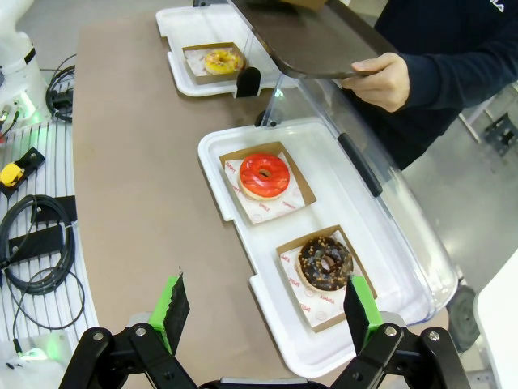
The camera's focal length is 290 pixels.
Q1. Do you know how wide the red donut seen at <263, 172> is? In centimeters, please. Use a full sentence.
A1. A grasp on the red donut seen at <263, 172> requires a jaw opening of about 8.7 cm.

Q2. How far is the yellow sprinkled donut seen at <220, 61> from me, looking through this camera? In centimeters, please. Use a full sentence.
A2. The yellow sprinkled donut seen at <220, 61> appears at a camera distance of 65.3 cm.

Q3. Of the red donut seen at <263, 172> and the cardboard box seen at <207, 79>, which sits deeper in the scene? Use a full sentence.
A3. Given the red donut seen at <263, 172> and the cardboard box seen at <207, 79>, the farther one from the lens is the cardboard box.

